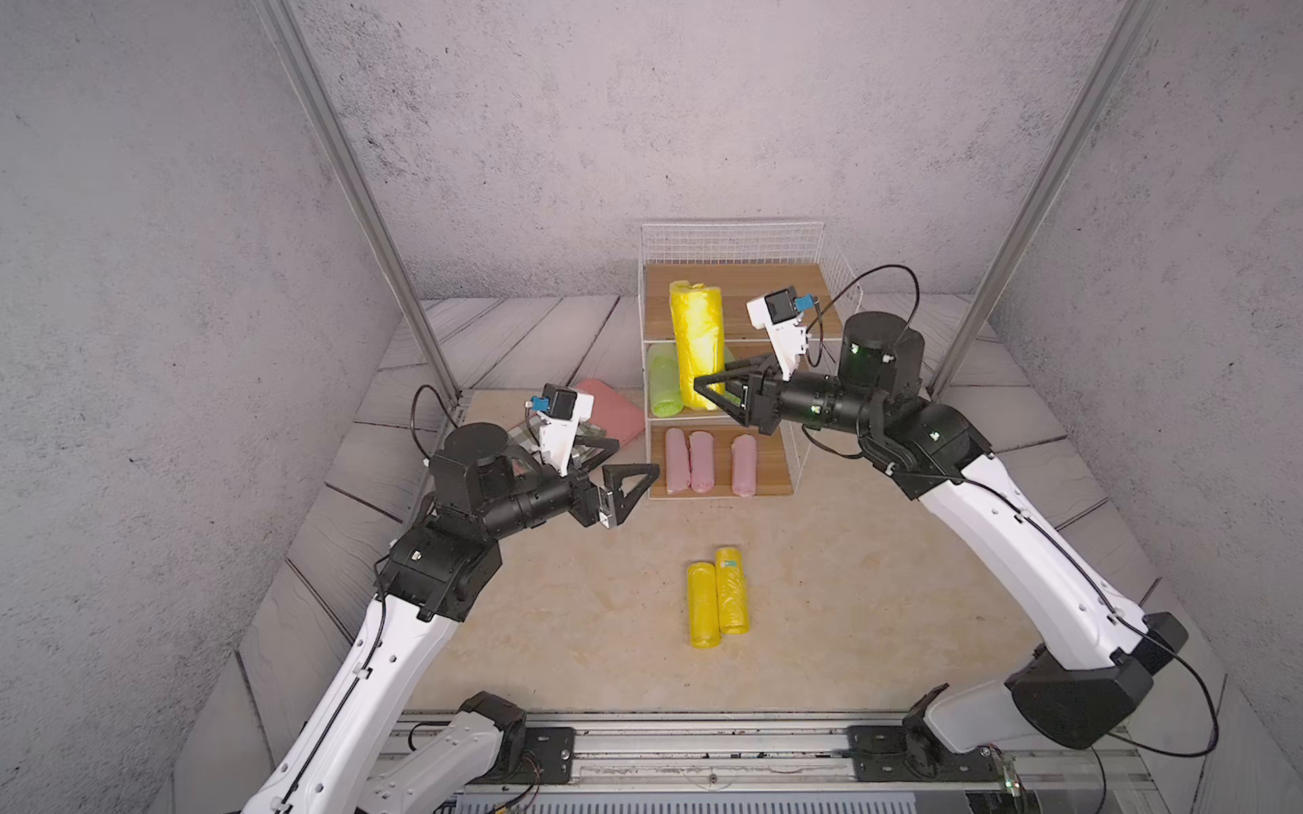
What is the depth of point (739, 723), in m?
0.784
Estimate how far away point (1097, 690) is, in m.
0.392
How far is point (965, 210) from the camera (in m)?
0.945
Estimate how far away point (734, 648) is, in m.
0.848
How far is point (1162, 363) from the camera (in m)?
0.705
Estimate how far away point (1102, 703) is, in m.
0.394
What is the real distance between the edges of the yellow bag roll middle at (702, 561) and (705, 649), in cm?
14.1
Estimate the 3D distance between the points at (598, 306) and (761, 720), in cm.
82.8
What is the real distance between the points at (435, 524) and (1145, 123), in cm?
106.8
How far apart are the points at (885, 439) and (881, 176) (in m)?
0.648
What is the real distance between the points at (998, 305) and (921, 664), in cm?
72.6
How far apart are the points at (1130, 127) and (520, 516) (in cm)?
101.2
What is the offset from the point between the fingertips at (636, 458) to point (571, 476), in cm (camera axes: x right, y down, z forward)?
-6.3, 1.4, -8.6
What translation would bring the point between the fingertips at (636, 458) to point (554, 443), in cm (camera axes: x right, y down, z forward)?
-8.2, -2.0, -8.0
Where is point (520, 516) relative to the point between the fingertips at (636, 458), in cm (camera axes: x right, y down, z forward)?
-11.2, 5.4, -9.9
